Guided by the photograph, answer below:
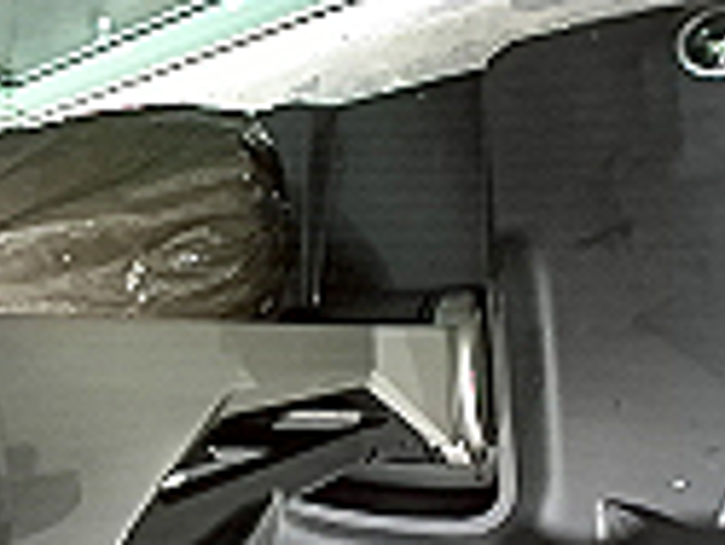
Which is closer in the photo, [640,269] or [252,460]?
[252,460]

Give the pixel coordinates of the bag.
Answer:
(107, 217)

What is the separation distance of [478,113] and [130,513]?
0.425 metres

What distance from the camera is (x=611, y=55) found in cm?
40.8

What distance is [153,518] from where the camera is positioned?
0.520ft

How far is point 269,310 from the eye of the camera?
1.257 feet

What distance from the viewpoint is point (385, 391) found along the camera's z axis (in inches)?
10.98

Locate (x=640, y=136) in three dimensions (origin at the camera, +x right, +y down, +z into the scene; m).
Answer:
(0.209, -0.103, 0.388)

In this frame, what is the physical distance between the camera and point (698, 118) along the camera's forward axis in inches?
14.67

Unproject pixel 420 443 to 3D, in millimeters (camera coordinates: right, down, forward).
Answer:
(36, 107, 325)

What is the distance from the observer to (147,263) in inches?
13.38

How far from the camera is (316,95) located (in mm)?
823

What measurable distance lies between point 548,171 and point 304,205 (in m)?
0.228

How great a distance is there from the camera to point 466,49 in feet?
2.414

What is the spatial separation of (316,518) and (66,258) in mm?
268

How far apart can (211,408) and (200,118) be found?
0.276 meters

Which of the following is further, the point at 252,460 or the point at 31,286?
the point at 31,286

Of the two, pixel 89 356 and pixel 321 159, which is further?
pixel 321 159
